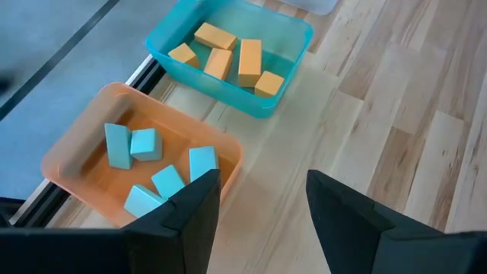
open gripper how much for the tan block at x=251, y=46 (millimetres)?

30 millimeters

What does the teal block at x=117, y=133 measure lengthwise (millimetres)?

56 millimeters

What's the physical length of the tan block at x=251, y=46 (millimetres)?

66 millimeters

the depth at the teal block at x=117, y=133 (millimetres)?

292 millimeters

